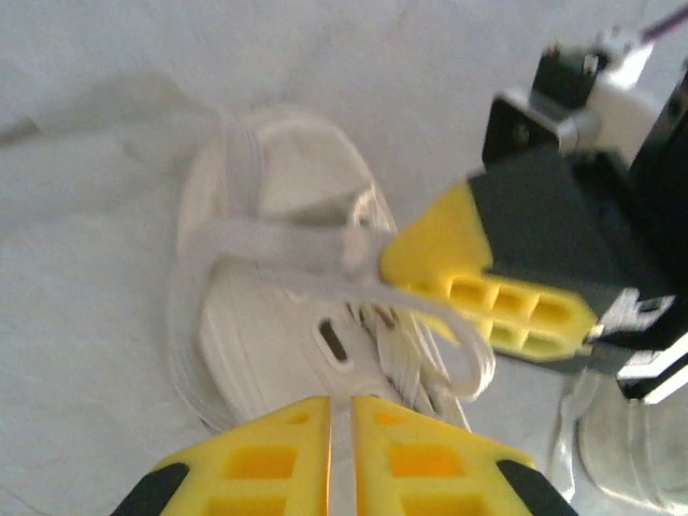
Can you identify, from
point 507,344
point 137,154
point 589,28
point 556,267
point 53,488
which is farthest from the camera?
point 589,28

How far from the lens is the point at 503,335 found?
13.6 centimetres

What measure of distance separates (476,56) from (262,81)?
0.161m

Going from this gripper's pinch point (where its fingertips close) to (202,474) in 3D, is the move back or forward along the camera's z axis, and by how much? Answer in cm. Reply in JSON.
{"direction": "back", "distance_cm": 3.1}

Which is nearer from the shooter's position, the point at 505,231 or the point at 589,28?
the point at 505,231

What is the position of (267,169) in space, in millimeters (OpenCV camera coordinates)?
(-28, -35, 164)

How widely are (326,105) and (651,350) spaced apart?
0.625ft

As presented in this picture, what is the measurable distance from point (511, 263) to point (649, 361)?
5.5cm

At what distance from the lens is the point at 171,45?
8.14 inches

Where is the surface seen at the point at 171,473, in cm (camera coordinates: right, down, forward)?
(-2.4, 3.1, 6.1)

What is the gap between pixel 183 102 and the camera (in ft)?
0.674

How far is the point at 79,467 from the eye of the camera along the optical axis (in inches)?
6.63

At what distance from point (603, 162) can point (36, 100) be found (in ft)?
0.738

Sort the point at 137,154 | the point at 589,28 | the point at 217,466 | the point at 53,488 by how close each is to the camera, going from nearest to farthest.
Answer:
1. the point at 217,466
2. the point at 53,488
3. the point at 137,154
4. the point at 589,28

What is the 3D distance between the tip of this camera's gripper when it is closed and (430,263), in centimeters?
5.4

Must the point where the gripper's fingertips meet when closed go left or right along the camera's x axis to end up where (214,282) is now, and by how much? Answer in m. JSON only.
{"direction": "left", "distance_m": 0.046}

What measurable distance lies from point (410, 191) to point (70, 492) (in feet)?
0.719

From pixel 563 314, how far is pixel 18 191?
20.8 cm

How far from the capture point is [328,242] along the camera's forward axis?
15.0 centimetres

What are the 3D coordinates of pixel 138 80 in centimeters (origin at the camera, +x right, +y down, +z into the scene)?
(-9.5, -8.5, 19.8)

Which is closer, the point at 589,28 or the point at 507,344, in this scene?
the point at 507,344

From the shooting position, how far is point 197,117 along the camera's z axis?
8.17 inches

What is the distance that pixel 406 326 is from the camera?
0.148 m

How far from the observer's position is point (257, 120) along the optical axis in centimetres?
17.1

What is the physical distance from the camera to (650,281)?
0.109 meters

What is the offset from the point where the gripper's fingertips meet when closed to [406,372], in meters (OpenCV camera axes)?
(0.024, 0.006, 0.060)
